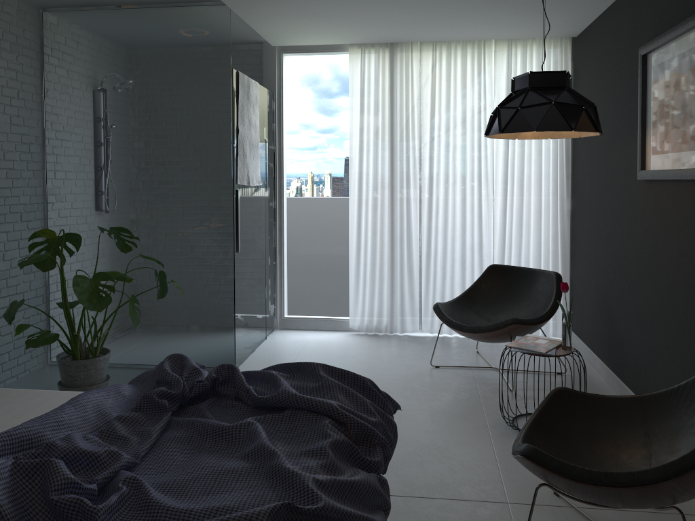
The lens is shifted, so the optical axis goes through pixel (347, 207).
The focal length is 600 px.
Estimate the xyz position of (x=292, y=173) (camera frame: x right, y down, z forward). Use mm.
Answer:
(-494, -301, 5356)

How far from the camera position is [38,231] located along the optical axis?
3.65m

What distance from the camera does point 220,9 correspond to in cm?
409

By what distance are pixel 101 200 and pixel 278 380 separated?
2713 mm

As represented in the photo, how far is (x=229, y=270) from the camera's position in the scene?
4167 mm

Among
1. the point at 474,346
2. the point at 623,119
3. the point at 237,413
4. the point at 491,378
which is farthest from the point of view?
the point at 474,346

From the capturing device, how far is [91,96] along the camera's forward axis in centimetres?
424

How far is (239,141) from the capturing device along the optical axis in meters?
4.24

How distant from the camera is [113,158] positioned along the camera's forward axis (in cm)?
423

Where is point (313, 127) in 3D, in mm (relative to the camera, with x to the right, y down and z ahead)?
(-298, -708, 5316)

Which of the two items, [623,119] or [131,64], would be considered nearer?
[623,119]

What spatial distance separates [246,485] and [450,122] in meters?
3.92

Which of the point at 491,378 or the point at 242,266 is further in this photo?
the point at 242,266

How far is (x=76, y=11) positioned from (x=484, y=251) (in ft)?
11.9

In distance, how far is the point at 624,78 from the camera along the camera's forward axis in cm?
366

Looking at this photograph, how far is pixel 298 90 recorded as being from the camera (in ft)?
17.4

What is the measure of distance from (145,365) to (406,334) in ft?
7.05

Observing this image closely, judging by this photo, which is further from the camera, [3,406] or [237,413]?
[3,406]

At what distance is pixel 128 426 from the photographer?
1944 millimetres

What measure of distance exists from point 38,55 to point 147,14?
33.3 inches

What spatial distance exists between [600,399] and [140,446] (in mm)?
1792

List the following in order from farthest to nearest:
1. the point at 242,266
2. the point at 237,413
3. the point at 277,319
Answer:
the point at 277,319
the point at 242,266
the point at 237,413

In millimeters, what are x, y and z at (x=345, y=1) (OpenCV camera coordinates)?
(-15, -1317, 3831)
